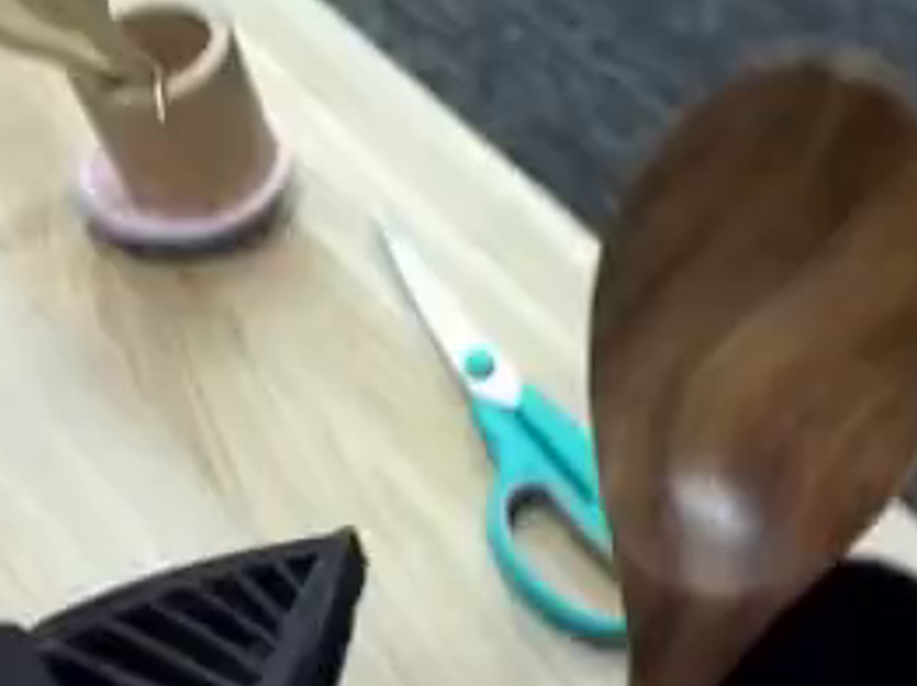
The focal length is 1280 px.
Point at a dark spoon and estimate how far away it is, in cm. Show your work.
Position in the image: (775, 281)
Edges: (600, 484), (905, 489)
Size in pixels = sqrt((905 - 600)^2 + (489 - 484)^2) = 305 px
Actual size: about 5.6 cm
Distance from the camera = focal length * actual size / size in pixels = 1280 * 5.6 / 305 = 23.5 cm
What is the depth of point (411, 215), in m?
0.509
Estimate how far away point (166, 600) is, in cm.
16.4
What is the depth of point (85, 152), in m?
0.514
